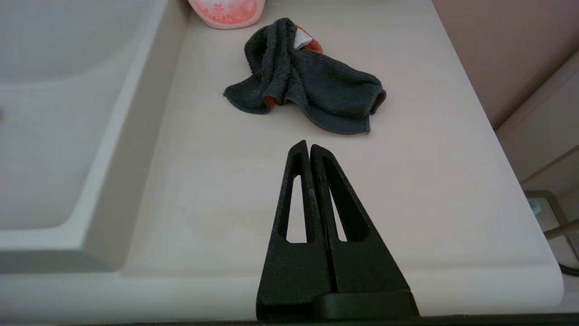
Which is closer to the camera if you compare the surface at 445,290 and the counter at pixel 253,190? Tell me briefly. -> Closer: the surface at 445,290
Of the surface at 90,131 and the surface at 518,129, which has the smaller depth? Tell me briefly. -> Looks like the surface at 90,131.
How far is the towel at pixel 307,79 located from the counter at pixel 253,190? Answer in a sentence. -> The distance is about 13.7 centimeters.
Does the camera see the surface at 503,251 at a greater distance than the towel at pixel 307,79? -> nope
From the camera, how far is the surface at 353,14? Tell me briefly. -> Maybe 43.1 centimeters.
